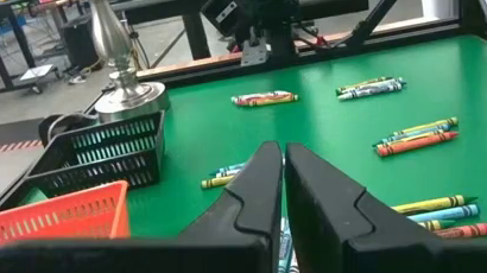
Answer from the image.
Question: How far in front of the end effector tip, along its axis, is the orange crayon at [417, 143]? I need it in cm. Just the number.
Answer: 28.3

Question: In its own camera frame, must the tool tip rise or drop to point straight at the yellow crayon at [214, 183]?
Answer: down

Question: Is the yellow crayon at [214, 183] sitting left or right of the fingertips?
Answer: left

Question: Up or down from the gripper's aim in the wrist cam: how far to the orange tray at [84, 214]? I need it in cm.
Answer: 18.5 down

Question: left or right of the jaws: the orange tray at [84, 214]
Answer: left

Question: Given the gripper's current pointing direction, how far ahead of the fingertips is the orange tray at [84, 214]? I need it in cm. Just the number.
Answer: 21.3

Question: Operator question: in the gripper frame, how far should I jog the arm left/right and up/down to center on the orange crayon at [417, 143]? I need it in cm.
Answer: 17.6 right, 14.3 down

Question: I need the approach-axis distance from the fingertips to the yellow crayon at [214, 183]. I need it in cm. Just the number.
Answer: 27.9

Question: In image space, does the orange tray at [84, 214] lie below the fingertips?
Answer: yes

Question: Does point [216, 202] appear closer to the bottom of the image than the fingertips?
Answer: yes

